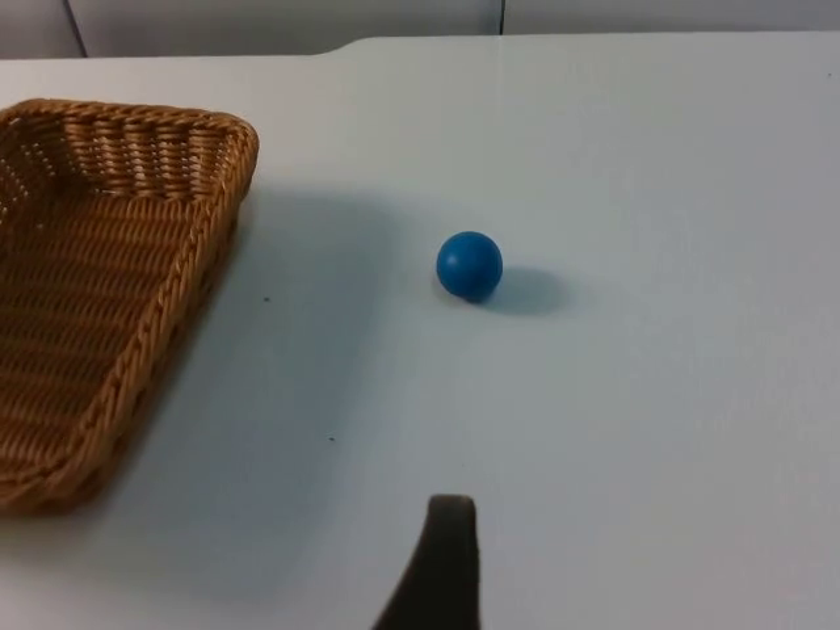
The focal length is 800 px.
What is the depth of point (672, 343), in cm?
50.1
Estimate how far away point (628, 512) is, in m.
0.425
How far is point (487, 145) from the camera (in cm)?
63.7
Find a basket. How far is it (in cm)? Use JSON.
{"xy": [106, 263], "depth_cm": 53.6}
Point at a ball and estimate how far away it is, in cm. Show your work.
Location: (469, 263)
Opposite edges: (454, 296), (485, 235)
Span in the image = √((485 - 454)² + (296 - 235)²) = 68 px
True span ≈ 4.3 cm
Distance = focal length × true span / span in the image = 800 × 4.3 / 68 = 50.6 cm
